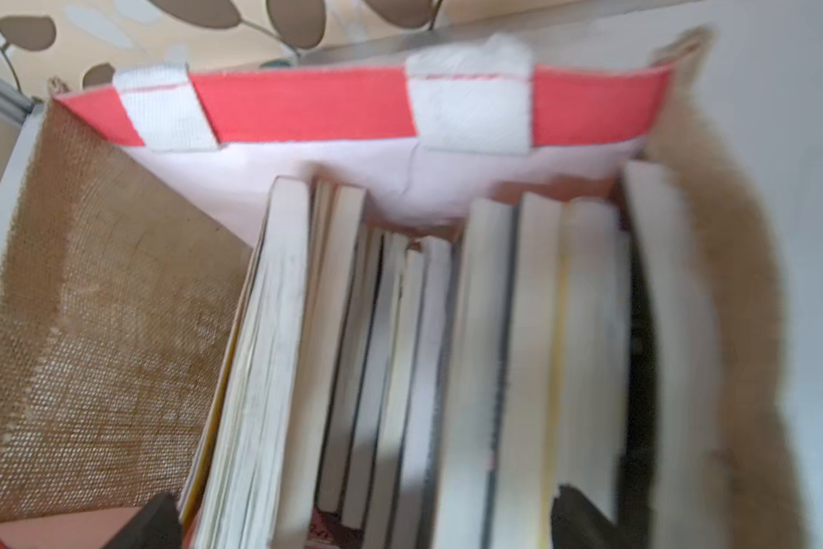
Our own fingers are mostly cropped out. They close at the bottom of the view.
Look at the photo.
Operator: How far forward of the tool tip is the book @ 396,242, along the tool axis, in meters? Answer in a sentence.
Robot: Moving straight along its axis, the tool tip reaches the level of the book @ 396,242 after 0.145 meters.
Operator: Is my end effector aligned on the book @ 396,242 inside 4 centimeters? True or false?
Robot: true
